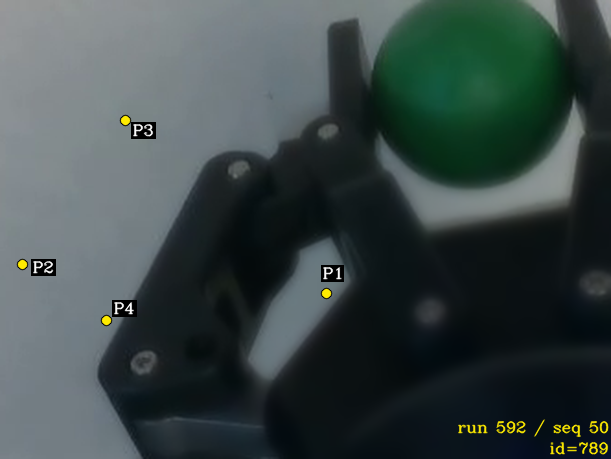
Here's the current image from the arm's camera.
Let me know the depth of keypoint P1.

478 mm

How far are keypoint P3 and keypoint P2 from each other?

94 mm

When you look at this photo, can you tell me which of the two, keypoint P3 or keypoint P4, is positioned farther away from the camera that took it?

keypoint P4

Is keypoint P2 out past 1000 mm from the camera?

no

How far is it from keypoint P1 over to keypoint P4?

102 mm

